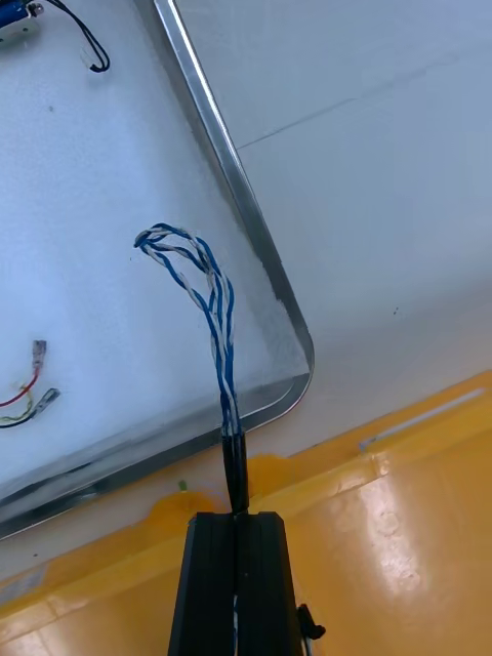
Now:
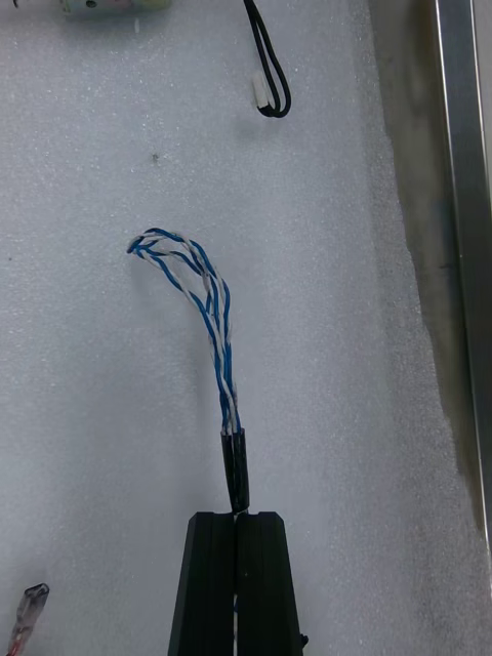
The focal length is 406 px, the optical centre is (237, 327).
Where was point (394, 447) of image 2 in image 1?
[219, 238]
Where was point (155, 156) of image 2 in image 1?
[50, 107]
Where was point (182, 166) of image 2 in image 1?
[64, 109]
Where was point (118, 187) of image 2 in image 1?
[35, 126]
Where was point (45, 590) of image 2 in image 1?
[45, 343]
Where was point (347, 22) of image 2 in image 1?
[130, 13]
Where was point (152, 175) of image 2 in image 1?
[50, 117]
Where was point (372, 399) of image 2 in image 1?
[198, 212]
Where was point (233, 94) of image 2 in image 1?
[80, 66]
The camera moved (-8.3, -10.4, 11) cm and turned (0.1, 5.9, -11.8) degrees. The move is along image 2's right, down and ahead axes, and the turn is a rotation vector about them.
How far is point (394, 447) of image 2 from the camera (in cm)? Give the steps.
Same point in image 1: (219, 238)
Lens distortion: small
Without the rotation = (219, 238) rotated by (-0.1, -5.9, 11.8) degrees = (196, 232)
Shift in y = 232 - 447 = -215 px
Pixels from centre = 232 - 327 = -95 px
Depth = (focal length * move down - pixels from centre * move ahead) / shift = (406 * (-10.4) - (-95) * 11) / (-215) = (-4222.4 - (-1045)) / (-215) = -3177.4 / (-215) = 14.8 cm
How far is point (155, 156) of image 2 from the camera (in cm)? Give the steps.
Same point in image 1: (50, 107)
Lens distortion: small
Without the rotation = (50, 107) rotated by (-0.1, -5.9, 11.8) degrees = (50, 58)
Shift in x = 50 - 155 = -105 px
Pixels from centre = 50 - 237 = -187 px
Depth = (focal length * move right - pixels from centre * move ahead) / shift = (406 * (-8.3) - (-187) * 11) / (-105) = (-3369.8 - (-2057)) / (-105) = -1312.8 / (-105) = 12.5 cm
